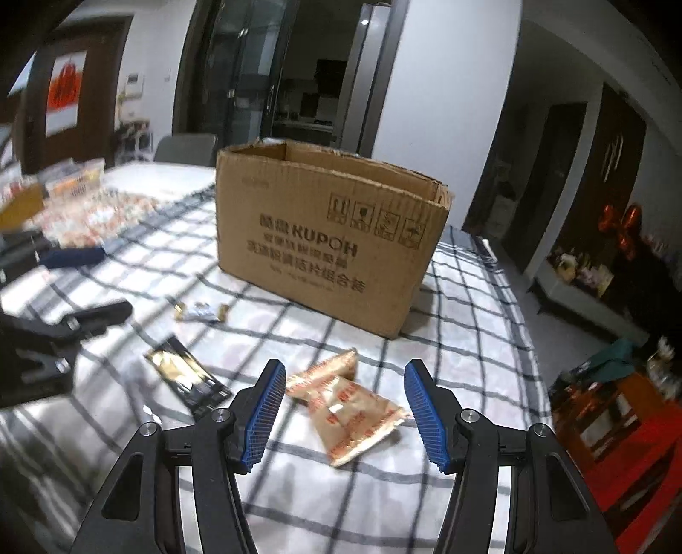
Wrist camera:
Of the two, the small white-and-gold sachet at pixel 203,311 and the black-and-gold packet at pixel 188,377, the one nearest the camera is the black-and-gold packet.
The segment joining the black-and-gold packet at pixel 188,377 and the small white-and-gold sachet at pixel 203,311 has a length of 8.3 centimeters.
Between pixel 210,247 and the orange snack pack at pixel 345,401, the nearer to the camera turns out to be the orange snack pack at pixel 345,401.
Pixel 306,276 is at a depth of 26.7 centimeters.
